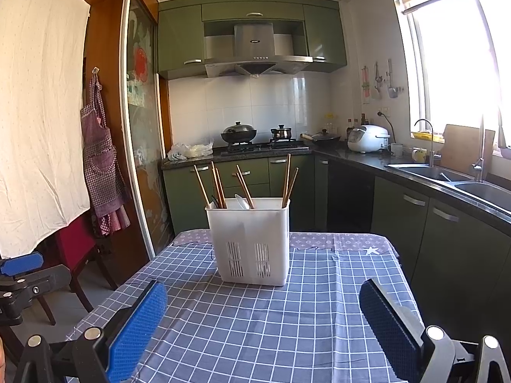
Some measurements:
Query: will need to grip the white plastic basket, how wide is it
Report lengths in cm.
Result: Around 14.0 cm.
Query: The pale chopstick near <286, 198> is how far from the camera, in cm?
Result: Around 42.3 cm.
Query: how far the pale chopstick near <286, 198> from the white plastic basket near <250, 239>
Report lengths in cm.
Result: Around 9.8 cm.
